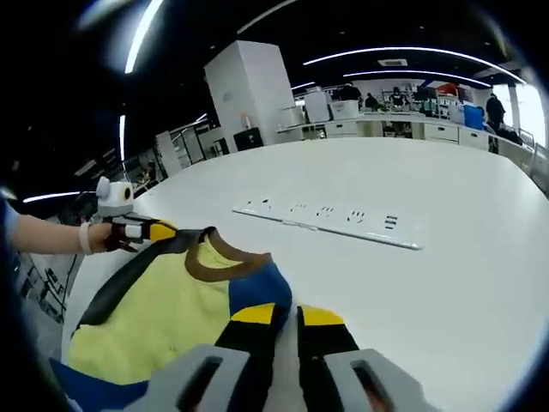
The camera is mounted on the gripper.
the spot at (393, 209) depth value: 20.4 cm
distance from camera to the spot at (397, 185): 25.1 cm
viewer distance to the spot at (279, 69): 229.6 cm
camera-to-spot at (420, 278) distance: 11.5 cm
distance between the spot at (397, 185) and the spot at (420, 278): 18.6 cm
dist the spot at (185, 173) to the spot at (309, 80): 534.6 cm
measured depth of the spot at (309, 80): 431.7 cm
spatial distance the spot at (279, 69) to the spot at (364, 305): 343.0 cm
